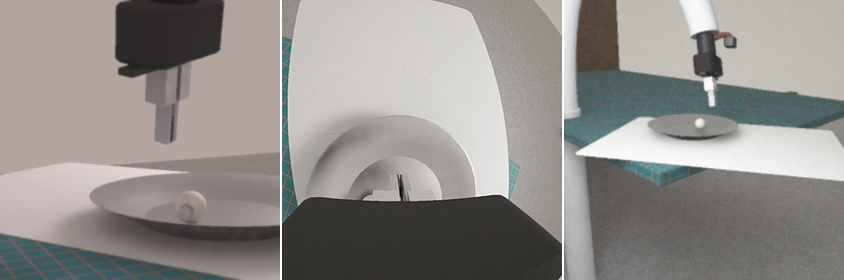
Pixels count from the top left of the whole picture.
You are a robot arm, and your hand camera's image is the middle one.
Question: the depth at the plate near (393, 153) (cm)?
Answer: Close to 21 cm.

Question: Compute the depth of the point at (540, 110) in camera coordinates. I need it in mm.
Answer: Its depth is about 1536 mm.

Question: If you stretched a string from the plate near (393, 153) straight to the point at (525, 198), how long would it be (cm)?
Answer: It's about 163 cm.

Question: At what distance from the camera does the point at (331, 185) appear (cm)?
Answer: About 17 cm from the camera.

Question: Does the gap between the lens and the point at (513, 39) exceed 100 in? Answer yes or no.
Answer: no

